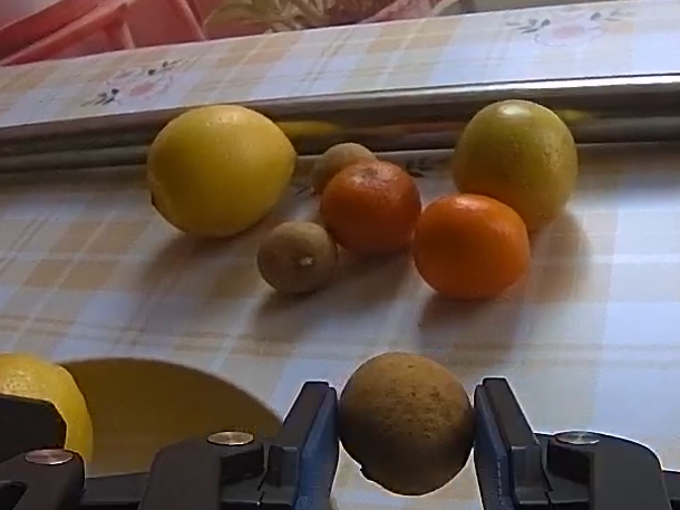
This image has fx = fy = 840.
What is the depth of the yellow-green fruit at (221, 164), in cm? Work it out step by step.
Real size ≈ 5.8 cm
Edge pixels: (167, 219), (268, 118)
Apparent size = √((268 − 167)² + (219 − 118)²) = 143 px
Distance = focal length × real size / apparent size = 840 × 5.8 / 143 = 34.1 cm
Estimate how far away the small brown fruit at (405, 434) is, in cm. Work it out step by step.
Real size ≈ 2.3 cm
Edge pixels: (405, 353), (405, 493)
Apparent size = 493 − 353 = 140 px
Distance = focal length × real size / apparent size = 840 × 2.3 / 140 = 13.8 cm
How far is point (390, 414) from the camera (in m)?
0.13
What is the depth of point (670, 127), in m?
0.32
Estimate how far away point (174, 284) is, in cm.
33.2
